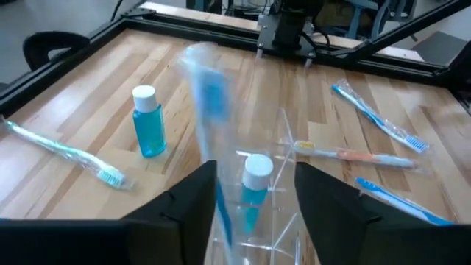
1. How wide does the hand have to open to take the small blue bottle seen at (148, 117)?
1.2 in.
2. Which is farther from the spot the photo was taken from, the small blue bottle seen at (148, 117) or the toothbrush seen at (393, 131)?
The toothbrush.
